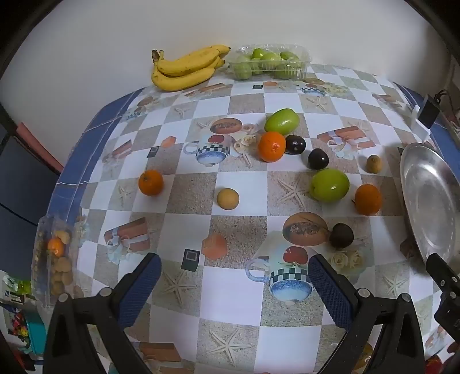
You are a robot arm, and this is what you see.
Real-world size, the green fruit @ (329, 185) vs the small yellow fruit @ (227, 198): the larger one is the green fruit.
Shifting the orange @ (272, 144) onto where the green fruit @ (329, 185) is means going, along the camera's axes, 5.6 cm to the right, 4.9 cm down and 3.1 cm back.
In this photo, the way the small yellow fruit @ (227, 198) must go, left or right, to reach the green fruit @ (329, 185) is right.
